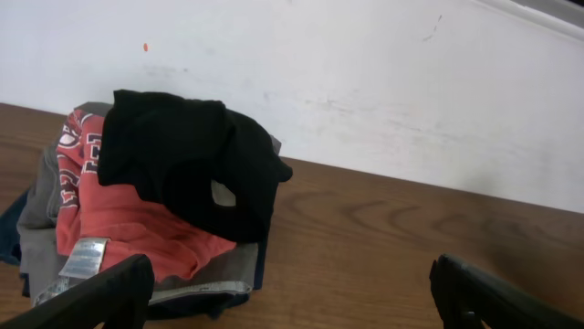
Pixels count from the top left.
Tell me which way, left or right, the TCP should go for the navy garment seen at (x=9, y=218). -> To grasp the navy garment seen at (x=9, y=218), the jaws have to slide left.
What's the sideways correction so the jaws line up with the black fabric seen at (x=179, y=143)? -> Lining my fingers up with the black fabric seen at (x=179, y=143) takes a sideways move of 104 millimetres left.
how far in front of the tool tip is the navy garment seen at (x=9, y=218), along the approach -> Counting only the direction the gripper points, the navy garment seen at (x=9, y=218) is ahead of the jaw tips by 208 millimetres.
What is the forward (approach-axis) distance from the jaw tips to the black fabric seen at (x=179, y=143)? -> Counting only the direction the gripper points, the black fabric seen at (x=179, y=143) is ahead of the jaw tips by 178 millimetres.
